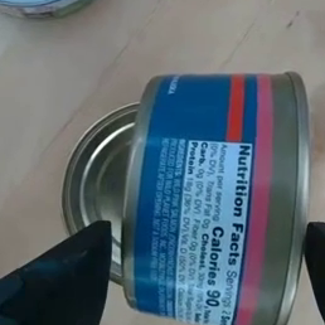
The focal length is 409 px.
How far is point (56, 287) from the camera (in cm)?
6.7
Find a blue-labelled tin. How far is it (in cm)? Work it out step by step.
Position in the image: (213, 224)
Edges: (125, 198), (305, 208)
Span in the image = √((305 − 125)² + (208 − 198)²) = 180 px
Real span ≈ 4.3 cm
Distance = focal length × real span / span in the image = 409 × 4.3 / 180 = 9.8 cm
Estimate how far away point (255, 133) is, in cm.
10.0
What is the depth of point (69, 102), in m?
0.206
